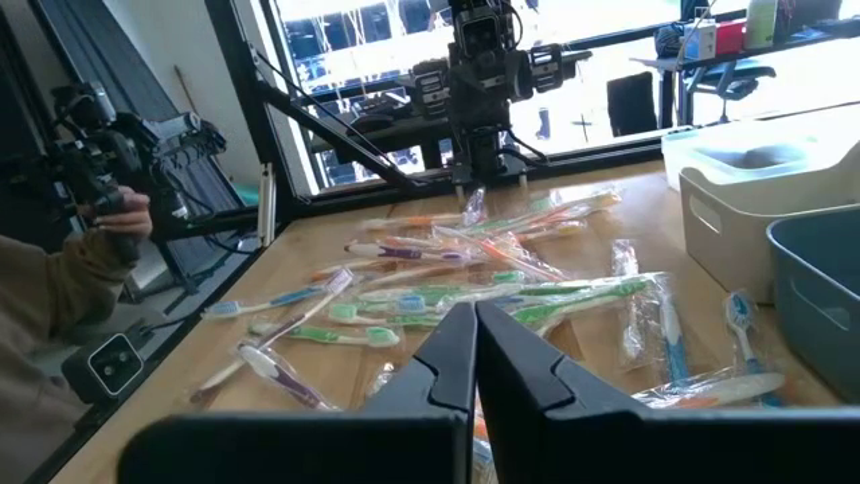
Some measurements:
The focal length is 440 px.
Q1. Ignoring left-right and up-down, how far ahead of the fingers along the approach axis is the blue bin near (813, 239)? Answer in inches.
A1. 7.5

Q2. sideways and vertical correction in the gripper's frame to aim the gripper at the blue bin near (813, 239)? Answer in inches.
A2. 10.0 right; 2.0 down

